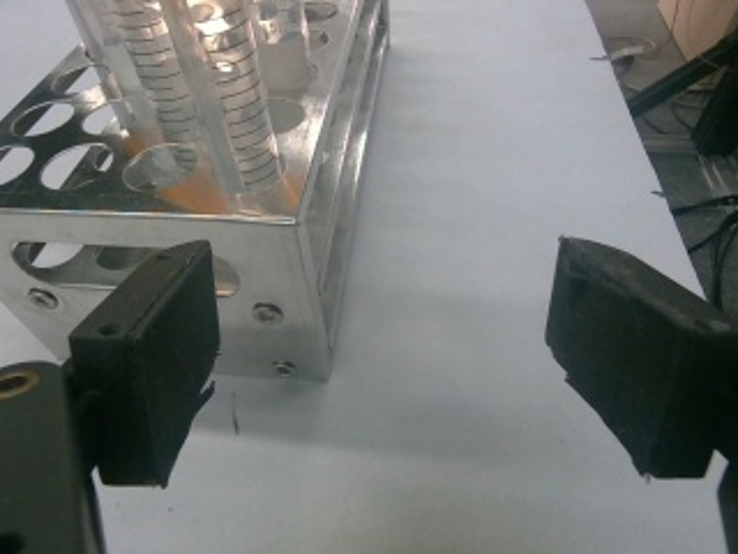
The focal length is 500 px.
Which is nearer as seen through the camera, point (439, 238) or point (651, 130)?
point (439, 238)

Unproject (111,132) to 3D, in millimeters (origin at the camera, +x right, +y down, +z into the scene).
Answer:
(-73, -41, 139)

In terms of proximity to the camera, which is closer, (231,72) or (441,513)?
(231,72)

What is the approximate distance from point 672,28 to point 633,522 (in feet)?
6.845

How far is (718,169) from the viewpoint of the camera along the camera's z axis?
1326 mm

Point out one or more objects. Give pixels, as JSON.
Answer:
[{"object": "metal rack", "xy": [206, 231]}, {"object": "tubes", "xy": [206, 93]}]

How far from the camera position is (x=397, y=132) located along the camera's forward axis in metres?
0.264

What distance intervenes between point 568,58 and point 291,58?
0.223 m

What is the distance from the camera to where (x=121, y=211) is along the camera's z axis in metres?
0.119

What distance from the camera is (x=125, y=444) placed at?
0.072 metres

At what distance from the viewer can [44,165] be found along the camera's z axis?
131mm

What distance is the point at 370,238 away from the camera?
0.214 meters

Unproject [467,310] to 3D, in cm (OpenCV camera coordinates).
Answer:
(3.6, 1.2, 18.7)

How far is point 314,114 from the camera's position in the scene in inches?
5.65

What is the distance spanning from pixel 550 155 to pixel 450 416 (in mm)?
148

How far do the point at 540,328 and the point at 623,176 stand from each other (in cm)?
10.0

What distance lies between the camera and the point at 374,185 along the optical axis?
0.237 m

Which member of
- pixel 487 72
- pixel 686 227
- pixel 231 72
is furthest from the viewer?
pixel 686 227
